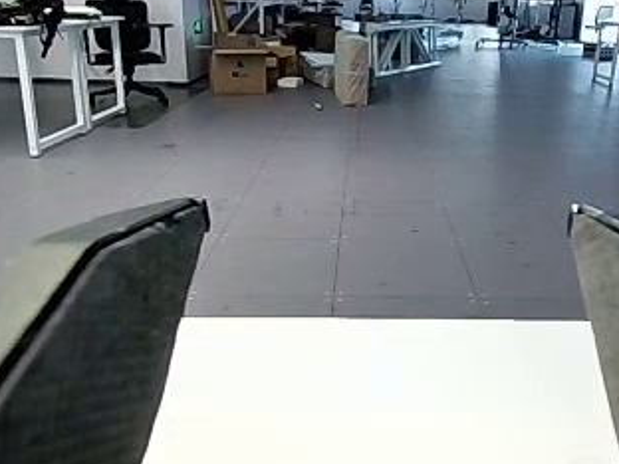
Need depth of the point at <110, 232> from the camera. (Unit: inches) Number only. 3.1
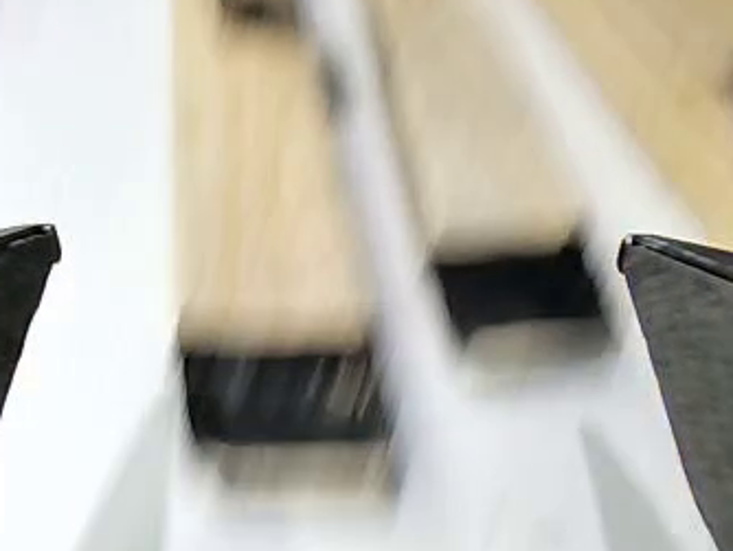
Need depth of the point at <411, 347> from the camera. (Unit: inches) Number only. 5.8
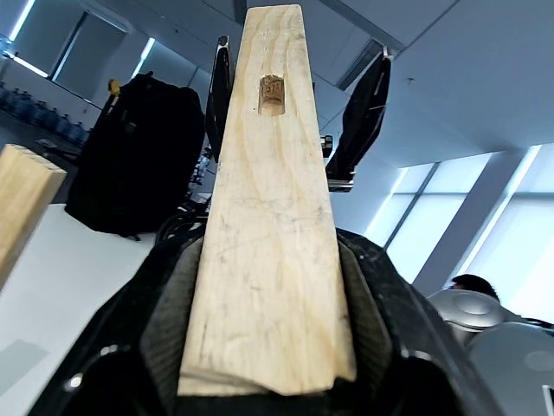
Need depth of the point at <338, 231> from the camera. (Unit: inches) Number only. 3.3
